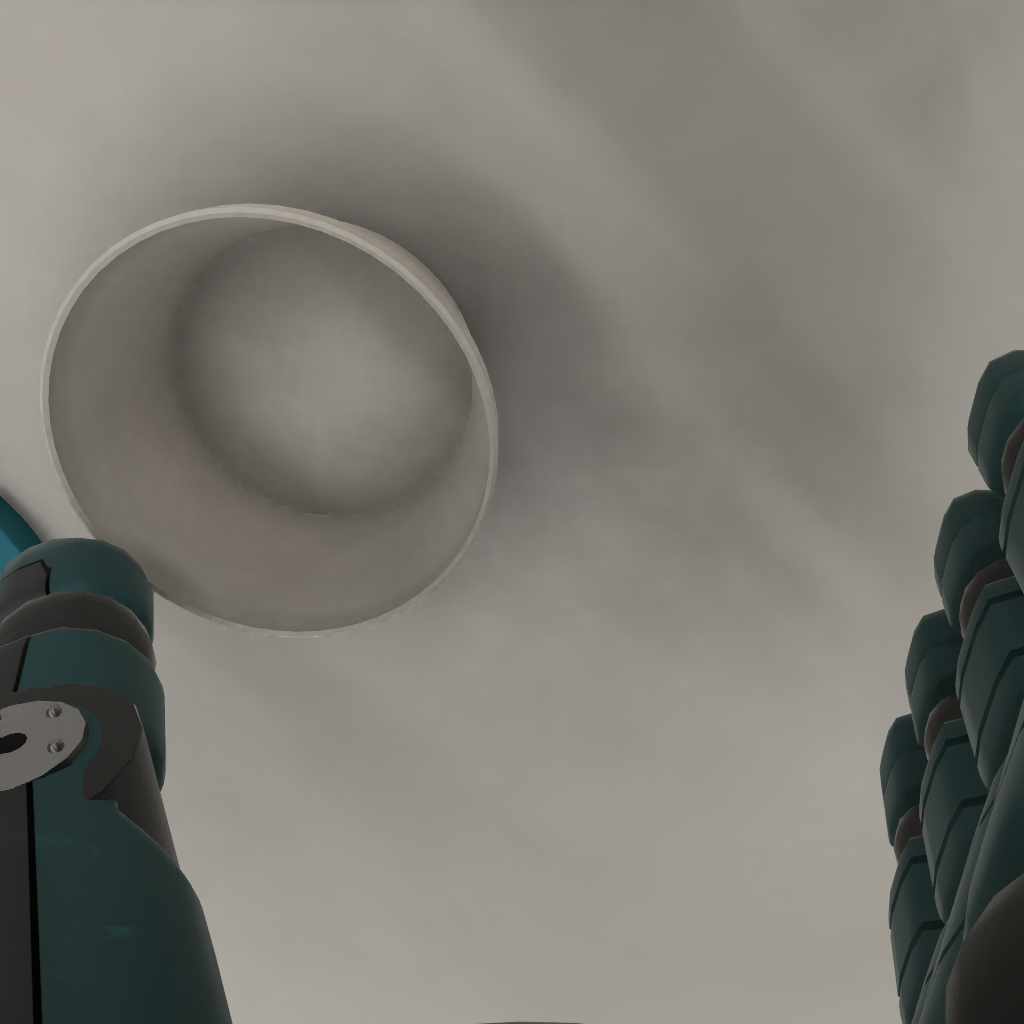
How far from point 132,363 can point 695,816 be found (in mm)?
233

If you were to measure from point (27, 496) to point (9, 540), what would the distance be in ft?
0.045

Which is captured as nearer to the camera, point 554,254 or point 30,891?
point 30,891

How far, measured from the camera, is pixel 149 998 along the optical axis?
0.265ft

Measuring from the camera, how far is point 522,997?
1.094 ft

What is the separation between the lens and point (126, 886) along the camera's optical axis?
9.2cm

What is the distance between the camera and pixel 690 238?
20.5 cm

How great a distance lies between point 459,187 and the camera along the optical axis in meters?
0.200

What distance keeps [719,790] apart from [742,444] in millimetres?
129

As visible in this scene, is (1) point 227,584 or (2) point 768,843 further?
(2) point 768,843

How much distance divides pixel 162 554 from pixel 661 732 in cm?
16.7

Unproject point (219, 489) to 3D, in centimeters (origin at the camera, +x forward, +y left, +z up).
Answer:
(22.6, 8.1, 0.6)

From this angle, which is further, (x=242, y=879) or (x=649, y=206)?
(x=242, y=879)

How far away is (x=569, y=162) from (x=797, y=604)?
0.145 meters

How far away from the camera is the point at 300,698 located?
0.884 ft

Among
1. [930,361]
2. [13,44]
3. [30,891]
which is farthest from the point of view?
[930,361]

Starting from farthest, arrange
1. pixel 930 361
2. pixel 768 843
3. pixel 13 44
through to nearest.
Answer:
pixel 768 843 > pixel 930 361 > pixel 13 44

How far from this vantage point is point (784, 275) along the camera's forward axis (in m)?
0.208

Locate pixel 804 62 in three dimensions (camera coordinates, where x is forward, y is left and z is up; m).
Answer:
(0.188, -0.068, 0.104)

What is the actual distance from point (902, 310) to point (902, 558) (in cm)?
7.5

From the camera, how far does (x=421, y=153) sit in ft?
0.647

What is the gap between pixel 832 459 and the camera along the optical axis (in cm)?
23.0

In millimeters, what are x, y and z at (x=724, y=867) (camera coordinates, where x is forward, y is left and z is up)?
(299, -78, -131)
